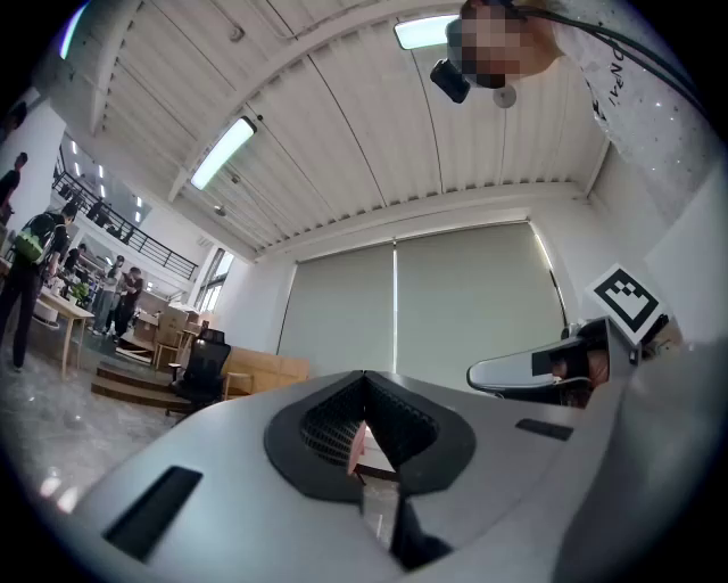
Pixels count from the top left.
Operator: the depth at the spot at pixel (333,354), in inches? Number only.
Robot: 72.0
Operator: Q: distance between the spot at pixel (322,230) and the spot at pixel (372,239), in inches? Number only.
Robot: 31.1
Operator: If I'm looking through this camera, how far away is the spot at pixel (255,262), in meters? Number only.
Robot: 3.100
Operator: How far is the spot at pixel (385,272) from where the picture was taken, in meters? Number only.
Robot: 2.003
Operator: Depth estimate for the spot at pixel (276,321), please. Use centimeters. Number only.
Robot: 231.5
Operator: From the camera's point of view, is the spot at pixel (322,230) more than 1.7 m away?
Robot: yes
